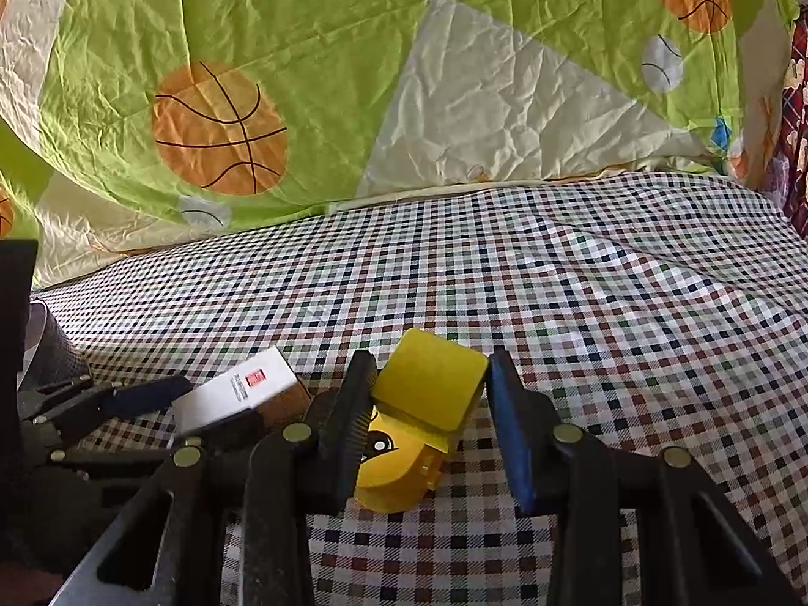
**What is the distance between the camera and the small white box at 263,376?
(1) 12 centimetres
(2) 8 centimetres
(3) 18 centimetres
(4) 5 centimetres**
(3) 18 centimetres

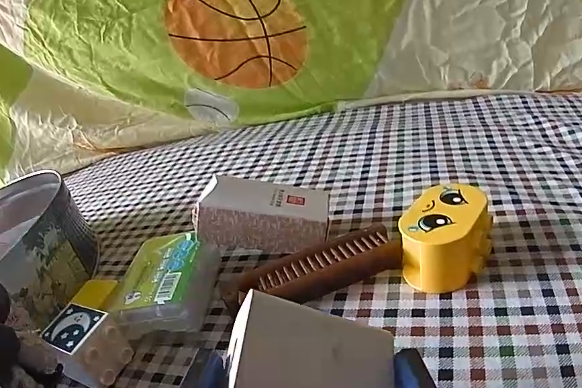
**What is the distance between the camera and the white box at 309,375?
(1) 11 centimetres
(2) 16 centimetres**
(1) 11 centimetres

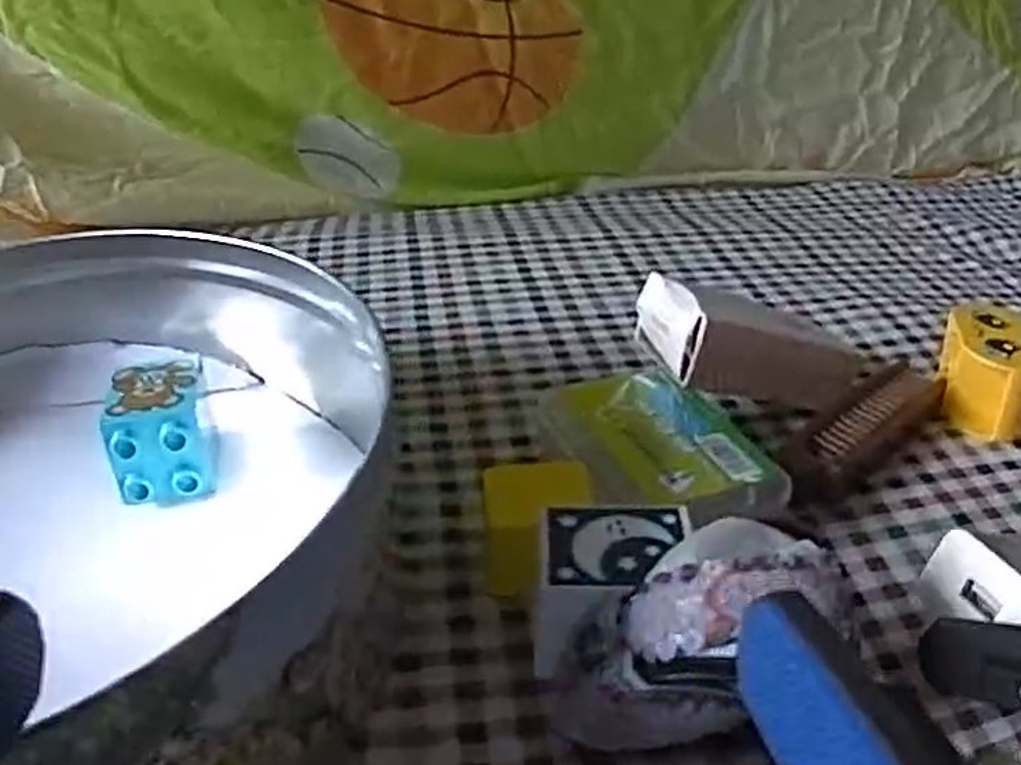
**What is the distance between the camera and the light-blue toy block at 154,434?
(1) 25 centimetres
(2) 13 centimetres**
(1) 25 centimetres

